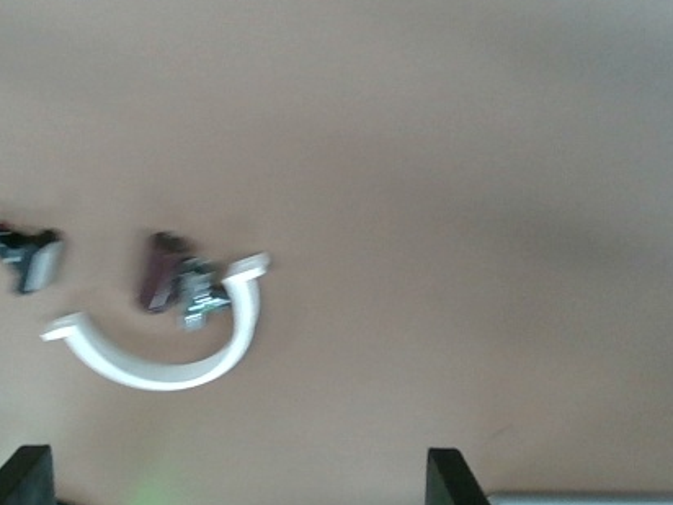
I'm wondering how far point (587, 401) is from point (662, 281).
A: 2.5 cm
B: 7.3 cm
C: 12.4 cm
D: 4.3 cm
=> C
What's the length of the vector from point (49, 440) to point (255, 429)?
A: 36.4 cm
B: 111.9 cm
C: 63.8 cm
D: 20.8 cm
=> D
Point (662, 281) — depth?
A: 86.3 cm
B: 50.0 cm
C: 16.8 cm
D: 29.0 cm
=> B
